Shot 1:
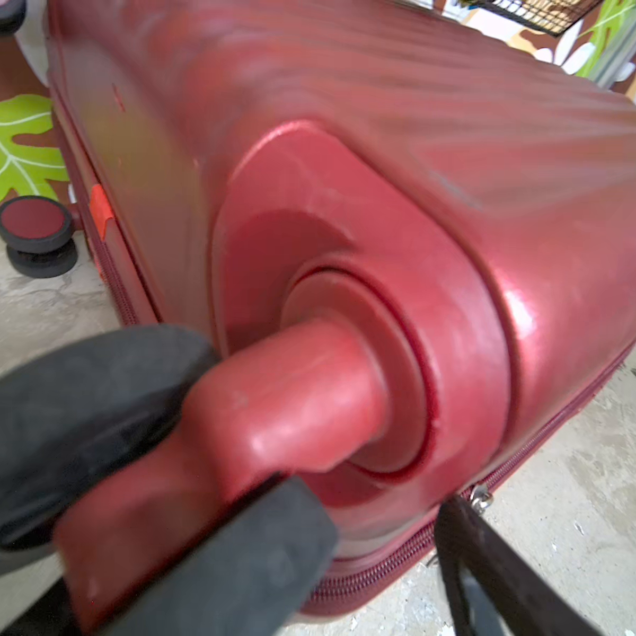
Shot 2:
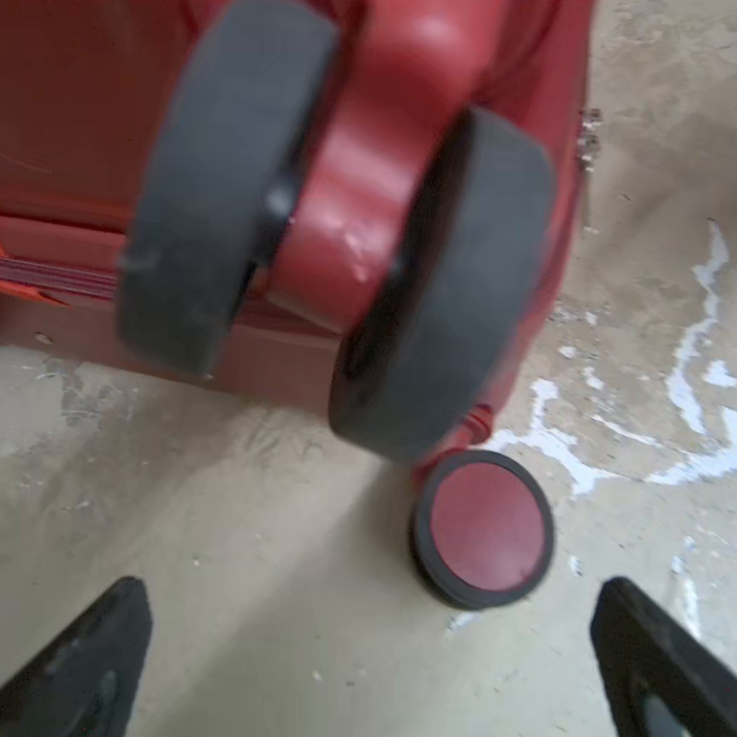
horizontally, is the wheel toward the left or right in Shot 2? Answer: Right
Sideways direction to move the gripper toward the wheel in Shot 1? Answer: Left
